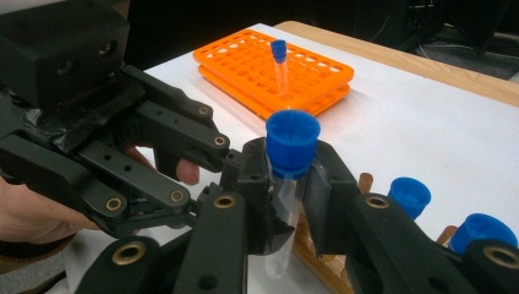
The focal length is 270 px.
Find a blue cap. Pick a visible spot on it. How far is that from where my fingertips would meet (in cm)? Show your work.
Where the fingertips would meet: at (280, 162), depth ≈ 11.2 cm
Blue cap: at (293, 125), depth ≈ 7.0 cm
Forward = object depth − fingertip depth = 7.0 − 11.2 = -4.2 cm
Right of the fingertips ≈ 0.0 cm
Down from the fingertips ≈ -1.2 cm
Straight-line distance = √(forward² + right² + down²) = √((-4.2)² + 0.0² + (-1.2)²) = 4.4 cm
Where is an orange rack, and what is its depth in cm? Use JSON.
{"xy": [235, 59], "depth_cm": 41.6}
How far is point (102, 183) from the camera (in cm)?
10.2
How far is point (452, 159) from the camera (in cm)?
28.1
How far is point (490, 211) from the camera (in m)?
0.235
